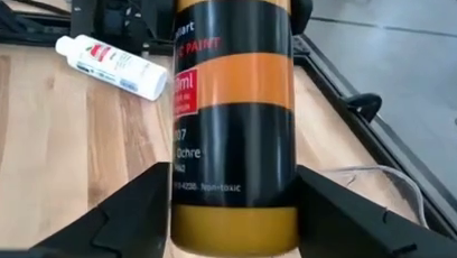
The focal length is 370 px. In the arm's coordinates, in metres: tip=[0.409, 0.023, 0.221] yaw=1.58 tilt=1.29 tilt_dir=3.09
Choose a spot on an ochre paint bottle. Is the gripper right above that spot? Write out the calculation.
Ochre paint bottle: at (233, 127)
Going straight down, the gripper lands at: (229, 178)
Error right in the image: about -0.006 m
Error up in the image: about -0.004 m
Image right, in the arm's axes = (cos(yaw), sin(yaw)) = (cos(1.58), sin(1.58)) = (-0.009, 1.000)
Image up, in the arm's axes = (-sin(yaw), cos(yaw)) = (-1.000, -0.009)
Move = error right * image right + error up * image up = -0.006 * (-0.009, 1.000) + (-0.004) * (-1.000, -0.009) = (0.004, -0.006) m
Target = tip + move = (0.409, 0.023) + (0.004, -0.006) = (0.413, 0.017) m
Distance to move = sqrt(0.004^2 + (-0.006)^2) = 0.007 m
Lined up (within 0.02 m)? 0.007 < 0.02, so yes
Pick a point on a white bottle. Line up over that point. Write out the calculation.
White bottle: at (96, 58)
Going straight down, the gripper lands at: (229, 178)
Error right in the image: about -0.112 m
Error up in the image: about 0.369 m
Image right, in the arm's axes = (cos(yaw), sin(yaw)) = (cos(1.58), sin(1.58)) = (-0.009, 1.000)
Image up, in the arm's axes = (-sin(yaw), cos(yaw)) = (-1.000, -0.009)
Move = error right * image right + error up * image up = -0.112 * (-0.009, 1.000) + 0.369 * (-1.000, -0.009) = (-0.368, -0.115) m
Target = tip + move = (0.409, 0.023) + (-0.368, -0.115) = (0.041, -0.092) m
Distance to move = sqrt((-0.368)^2 + (-0.115)^2) = 0.386 m
Already lined up (within 0.02 m)? 0.386 >= 0.02, so no
